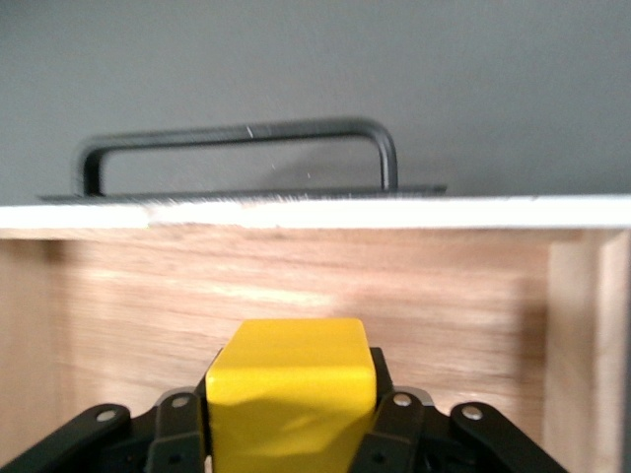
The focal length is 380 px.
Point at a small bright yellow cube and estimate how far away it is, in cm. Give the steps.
Position in the image: (292, 383)
Edge pixels: (207, 395), (375, 395)
Size in the image = 375 - 207 = 168 px
Real size ≈ 4.9 cm
Depth = focal length * real size / size in the image = 380 * 4.9 / 168 = 11.1 cm
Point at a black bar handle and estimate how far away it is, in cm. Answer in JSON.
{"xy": [100, 147], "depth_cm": 18.9}
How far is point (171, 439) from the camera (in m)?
0.091
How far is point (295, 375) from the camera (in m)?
0.114
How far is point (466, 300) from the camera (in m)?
0.202
